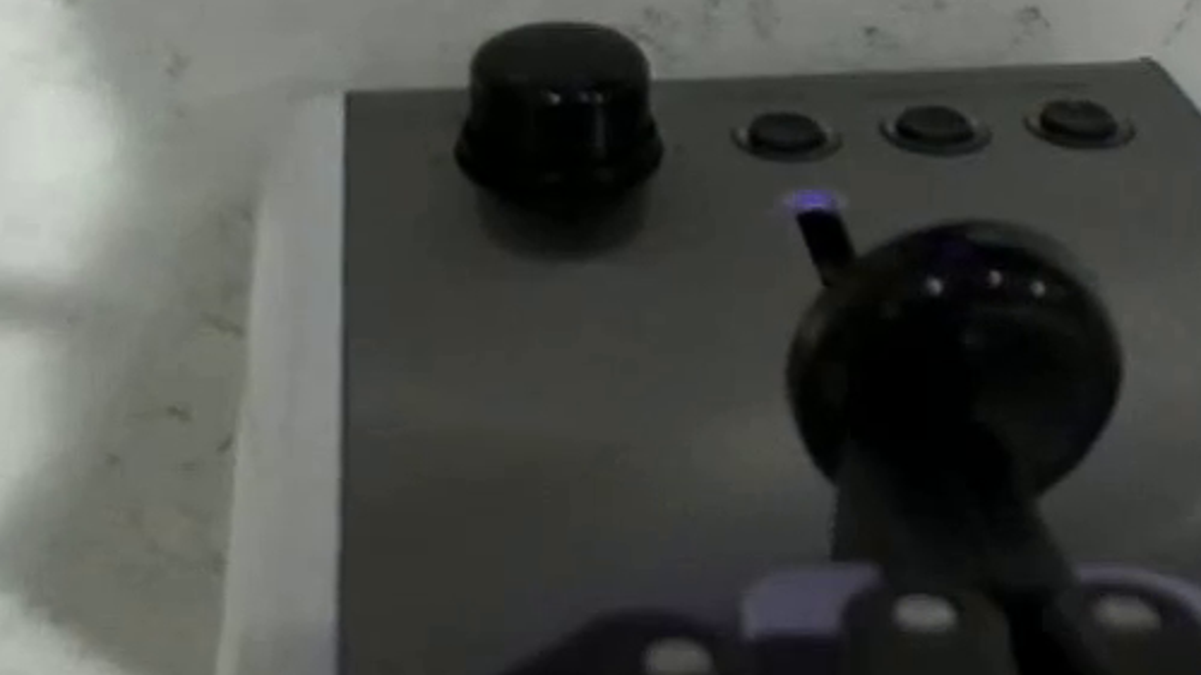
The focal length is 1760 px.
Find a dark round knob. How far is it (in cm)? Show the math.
Pixel: (553, 147)
Edge pixels: (467, 117), (652, 117)
Span in pixels = 652 - 467 = 185 px
Actual span: about 2.5 cm
Distance from the camera = focal length * actual span / span in pixels = 1760 * 2.5 / 185 = 23.8 cm
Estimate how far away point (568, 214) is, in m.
0.239
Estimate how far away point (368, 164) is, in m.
0.251
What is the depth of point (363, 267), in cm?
22.9
